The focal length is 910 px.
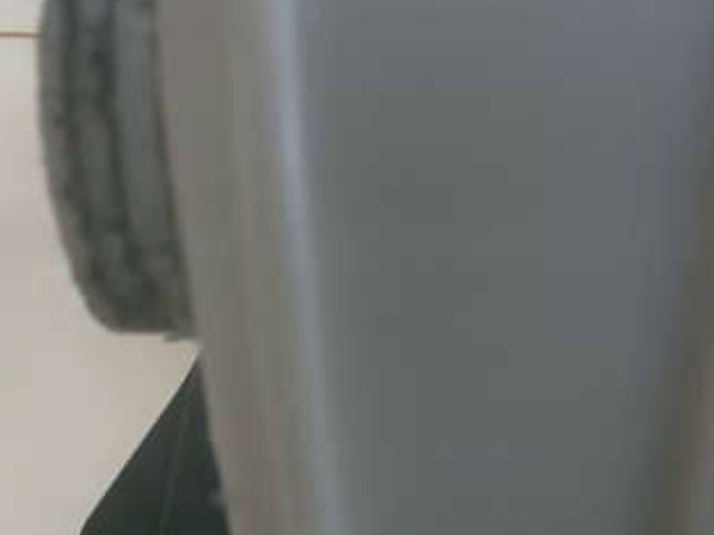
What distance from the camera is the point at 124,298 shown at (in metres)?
0.06

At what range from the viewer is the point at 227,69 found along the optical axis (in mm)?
49

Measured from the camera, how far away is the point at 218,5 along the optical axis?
1.91 inches

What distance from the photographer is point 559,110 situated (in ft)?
0.16

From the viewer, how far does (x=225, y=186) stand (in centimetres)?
5.0

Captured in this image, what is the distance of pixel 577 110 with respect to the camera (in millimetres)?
49

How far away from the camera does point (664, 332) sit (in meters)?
0.05

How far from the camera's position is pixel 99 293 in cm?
5.6

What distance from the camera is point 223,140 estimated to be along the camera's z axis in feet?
0.16
